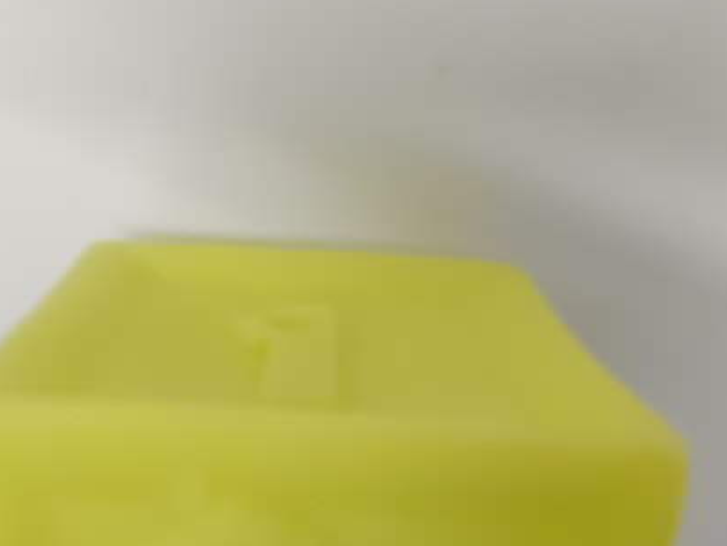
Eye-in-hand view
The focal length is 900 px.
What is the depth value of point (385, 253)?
12.6 cm

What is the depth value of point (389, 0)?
11.7 cm

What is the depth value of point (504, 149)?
12.3 cm

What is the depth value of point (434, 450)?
7.4 cm

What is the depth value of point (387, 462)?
7.4 cm

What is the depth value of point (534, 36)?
12.0 cm

